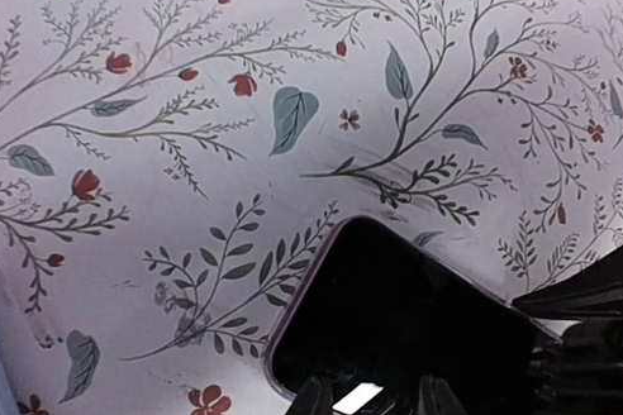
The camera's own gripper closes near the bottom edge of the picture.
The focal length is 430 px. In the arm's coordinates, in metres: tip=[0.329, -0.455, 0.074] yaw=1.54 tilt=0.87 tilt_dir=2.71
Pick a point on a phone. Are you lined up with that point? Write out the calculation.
Phone: at (380, 318)
Where the gripper would land if lowered vertically: (301, 367)
Error right in the picture: about 0.025 m
Error up in the picture: about 0.021 m
Picture right, in the arm's axes = (cos(yaw), sin(yaw)) = (cos(1.54), sin(1.54)) = (0.031, 1.000)
Picture up, in the arm's axes = (-sin(yaw), cos(yaw)) = (-1.000, 0.031)
Move = error right * picture right + error up * picture up = 0.025 * (0.031, 1.000) + 0.021 * (-1.000, 0.031) = (-0.020, 0.026) m
Goal = tip + move = (0.329, -0.455) + (-0.020, 0.026) = (0.309, -0.429) m
Distance to move = sqrt((-0.020)^2 + 0.026^2) = 0.033 m
Lined up (within 0.02 m)? 0.033 >= 0.02, so no
